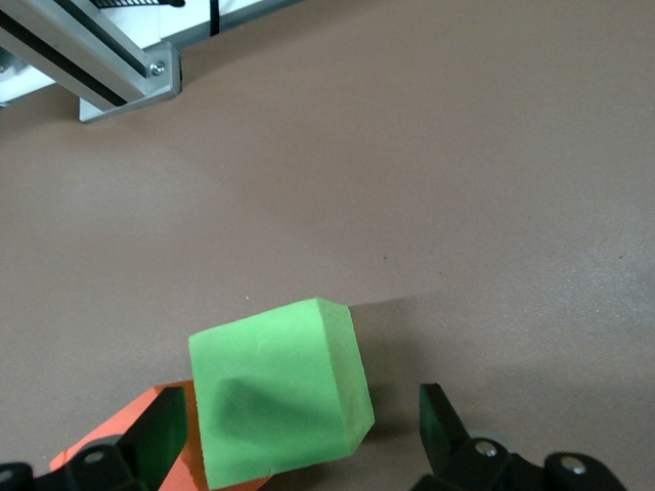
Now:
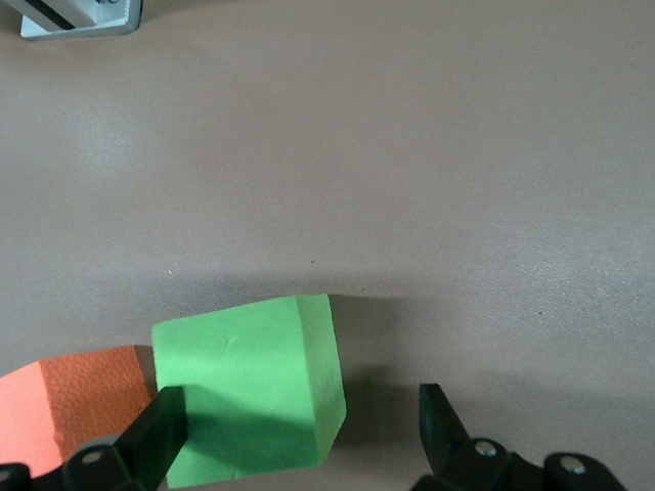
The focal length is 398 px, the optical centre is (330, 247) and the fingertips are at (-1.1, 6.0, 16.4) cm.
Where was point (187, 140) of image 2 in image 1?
[242, 175]
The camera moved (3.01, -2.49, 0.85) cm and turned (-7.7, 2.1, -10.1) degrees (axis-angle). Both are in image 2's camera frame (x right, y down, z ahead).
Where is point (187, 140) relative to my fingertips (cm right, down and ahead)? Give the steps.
Same point in image 1: (242, 175)
Lens distortion: small
With the camera's turn undone = (242, 175) rotated by (7.7, -2.1, 10.1) degrees = (243, 101)
Parallax in x = 243 - 187 = 56 px
Pixels from centre = 243 - 330 = -87 px
Depth = (focal length · move right - pixels from centre · move ahead) / parallax = (398 · 3.01 - (-87) · 0.85) / 56 = (1197.98 - (-73.95)) / 56 = 1271.93 / 56 = 22.7 cm
Right of the camera = (x - centre x) · depth / focal length = (187 - 330) · 22.7 / 398 = -8.2 cm
Down from the camera = (y - centre y) · depth / focal length = (140 - 247) · 22.7 / 398 = -6.1 cm
From the fingertips = (right, down, depth) - fingertips = (-8.2, -6.1, 22.7) - (-1.1, 6.0, 16.4) = (-7.1, -12.1, 6.3) cm
Between the fingers? no
